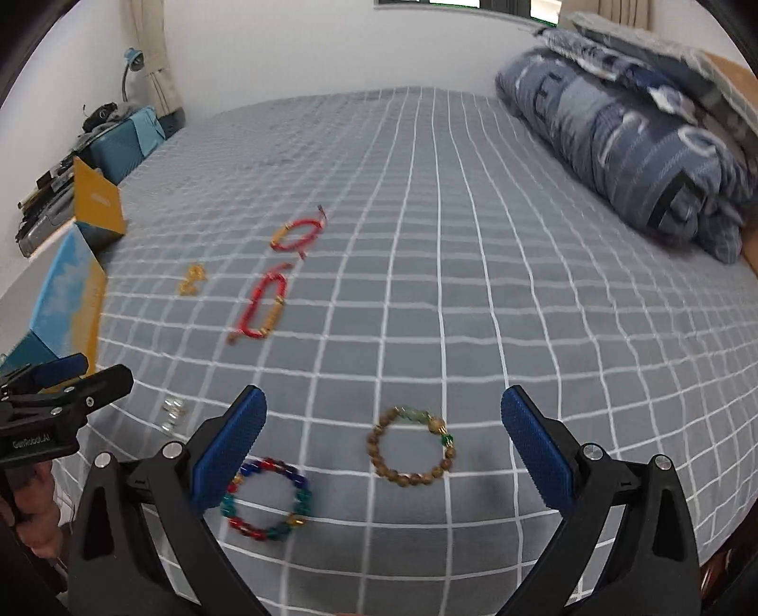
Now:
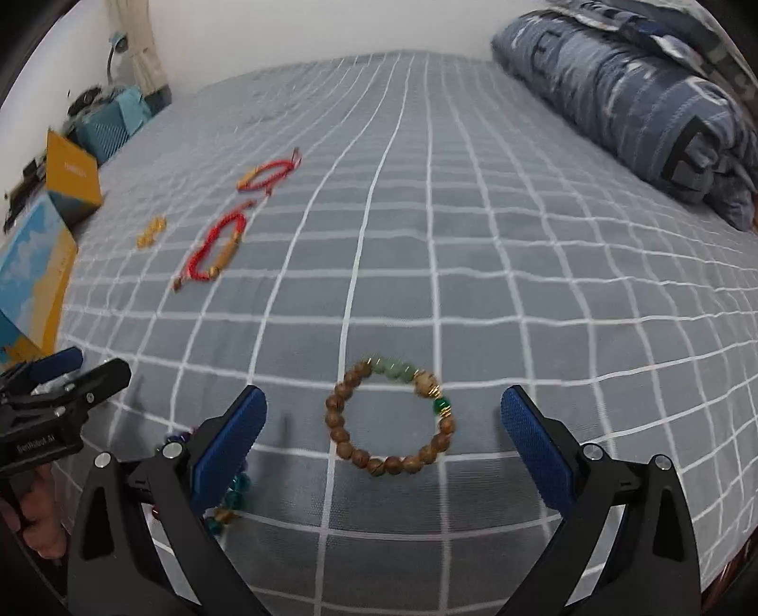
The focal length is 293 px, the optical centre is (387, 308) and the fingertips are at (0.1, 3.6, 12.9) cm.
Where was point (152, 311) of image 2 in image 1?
[207, 359]
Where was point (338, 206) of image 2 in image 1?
[365, 276]
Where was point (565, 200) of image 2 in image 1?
[553, 267]
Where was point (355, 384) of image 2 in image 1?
[386, 425]
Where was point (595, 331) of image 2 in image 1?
[563, 385]
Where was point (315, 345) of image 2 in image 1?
[356, 396]
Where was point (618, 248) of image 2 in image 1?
[593, 311]
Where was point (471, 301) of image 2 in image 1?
[470, 363]
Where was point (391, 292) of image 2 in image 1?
[411, 356]
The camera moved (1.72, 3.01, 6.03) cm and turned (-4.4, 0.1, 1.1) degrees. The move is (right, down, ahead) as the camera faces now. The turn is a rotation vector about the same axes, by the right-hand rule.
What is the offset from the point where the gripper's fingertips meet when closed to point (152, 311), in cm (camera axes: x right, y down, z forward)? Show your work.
In image 1: (207, 359)
Lens distortion: too large to triangulate
Estimated depth ≈ 17.1 cm
Right of the camera ≈ -18.1 cm
Down from the camera ≈ 0.2 cm
From the fingertips = (right, down, depth) - fingertips = (-18.1, 0.2, 17.1) - (0.1, 3.6, 12.9) = (-18.2, -3.4, 4.2) cm
Is that point where the fingertips would close? no
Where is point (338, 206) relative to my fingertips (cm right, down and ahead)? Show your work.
In image 1: (365, 276)
Lens distortion: too large to triangulate
Estimated depth ≈ 23.1 cm
Right of the camera ≈ -4.1 cm
Down from the camera ≈ -8.5 cm
From the fingertips = (right, down, depth) - fingertips = (-4.1, -8.5, 23.1) - (0.1, 3.6, 12.9) = (-4.2, -12.1, 10.2) cm
Is that point where the fingertips would close? no
